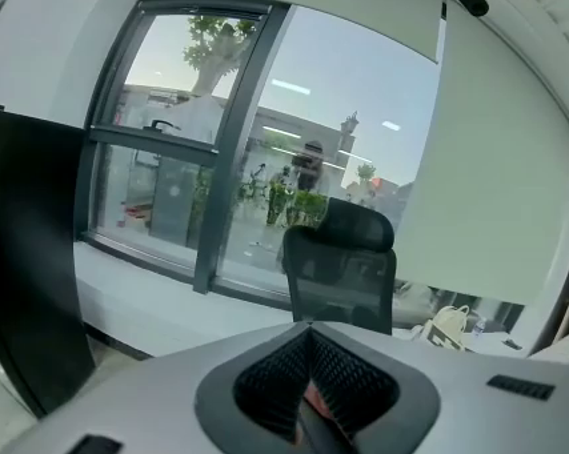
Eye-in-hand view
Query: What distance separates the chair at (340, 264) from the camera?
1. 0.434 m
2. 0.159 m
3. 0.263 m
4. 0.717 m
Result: 4
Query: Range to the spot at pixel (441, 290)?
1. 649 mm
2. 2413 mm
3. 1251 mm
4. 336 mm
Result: 3
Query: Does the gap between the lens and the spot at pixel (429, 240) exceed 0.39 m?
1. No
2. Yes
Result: 2
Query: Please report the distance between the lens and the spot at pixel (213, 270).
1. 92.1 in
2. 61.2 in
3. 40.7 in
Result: 3
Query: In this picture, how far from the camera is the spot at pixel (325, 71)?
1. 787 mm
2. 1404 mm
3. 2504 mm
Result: 1
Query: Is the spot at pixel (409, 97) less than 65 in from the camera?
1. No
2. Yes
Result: 2
